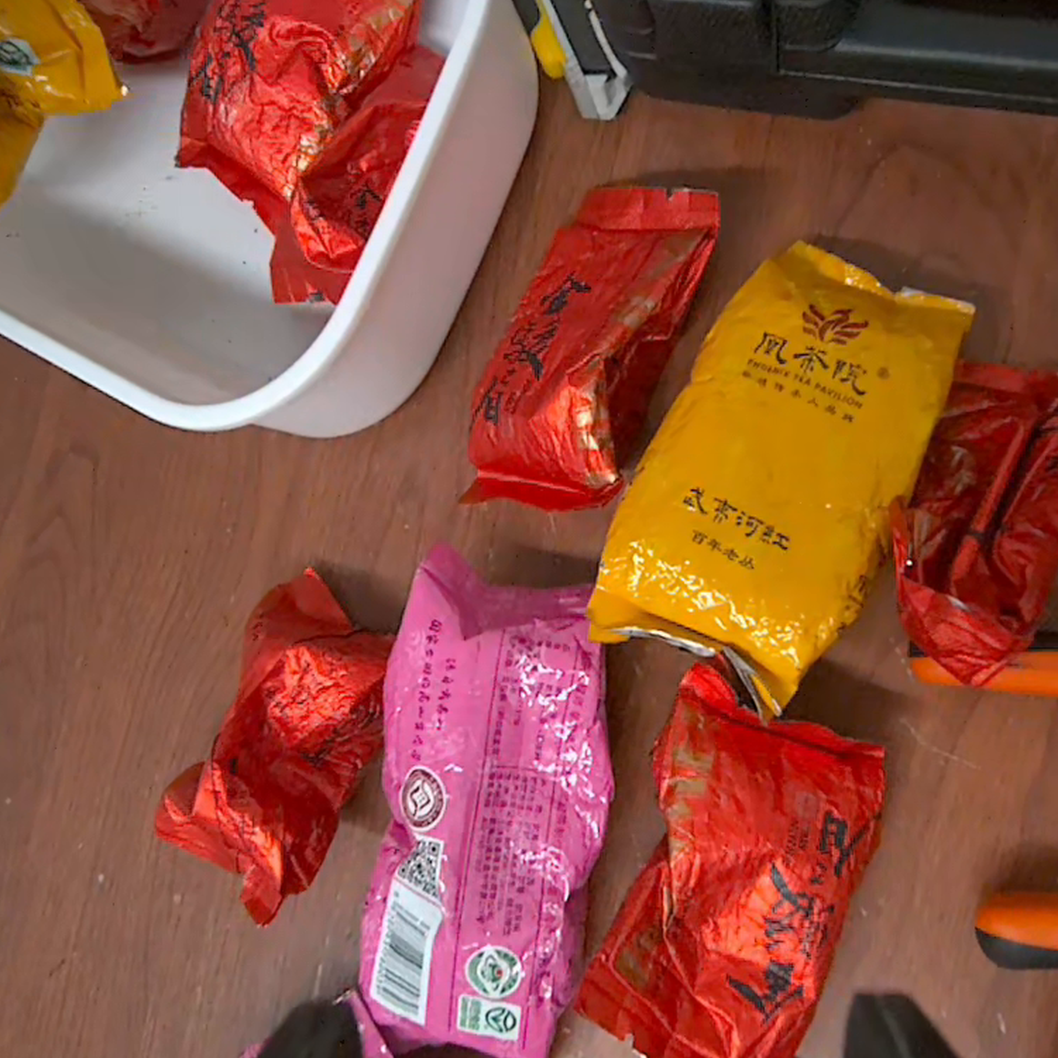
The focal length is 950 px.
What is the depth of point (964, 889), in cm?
23.3
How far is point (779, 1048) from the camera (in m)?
0.220
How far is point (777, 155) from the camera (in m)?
0.273
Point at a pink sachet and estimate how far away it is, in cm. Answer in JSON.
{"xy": [498, 776], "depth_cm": 24.1}
